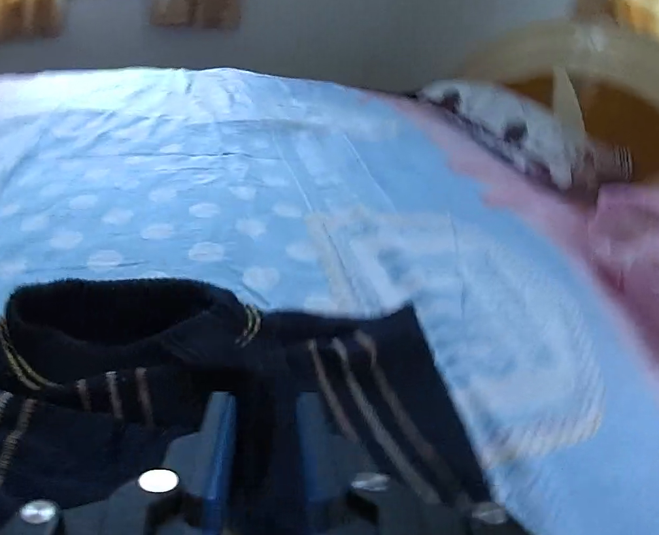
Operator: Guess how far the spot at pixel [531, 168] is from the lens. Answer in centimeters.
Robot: 84.8 cm.
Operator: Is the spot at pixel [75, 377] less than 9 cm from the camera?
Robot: No.
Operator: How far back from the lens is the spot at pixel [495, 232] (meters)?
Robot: 0.584 m.
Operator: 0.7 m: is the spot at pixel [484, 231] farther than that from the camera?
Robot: No.
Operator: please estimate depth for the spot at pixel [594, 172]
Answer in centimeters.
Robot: 89.2 cm.
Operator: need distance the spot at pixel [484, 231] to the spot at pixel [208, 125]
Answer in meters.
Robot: 0.488 m.
